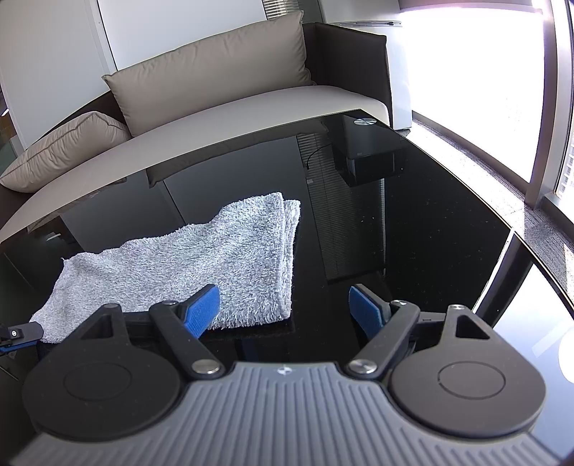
direct distance point (152,33)–point (326,40) (mm) = 979
direct distance point (197,235)–point (437,136) (mm) = 1560
direct distance point (474,156)–point (314,118) (mm) = 1140
deeper object, point (197,235) vs point (142,42) = point (142,42)
